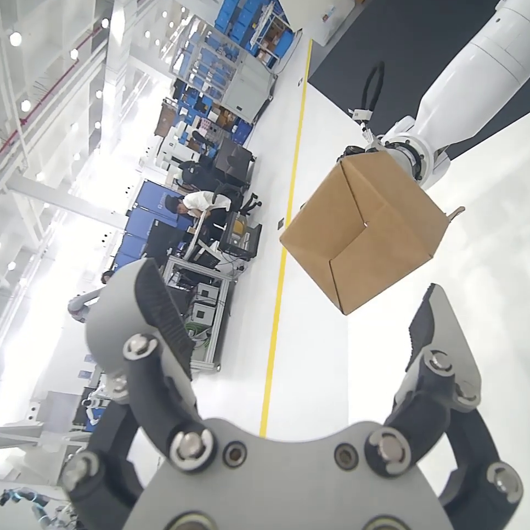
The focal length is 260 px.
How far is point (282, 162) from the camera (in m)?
3.58
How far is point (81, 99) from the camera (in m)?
7.41
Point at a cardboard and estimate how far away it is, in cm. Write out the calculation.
Location: (368, 227)
Edge pixels: (315, 190), (414, 269)
Size in the image = √((414 - 315)² + (269 - 190)²) = 127 px
Real size ≈ 8.5 cm
Depth = focal length · real size / size in the image = 260 · 8.5 / 127 = 17.4 cm
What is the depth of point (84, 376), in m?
6.42
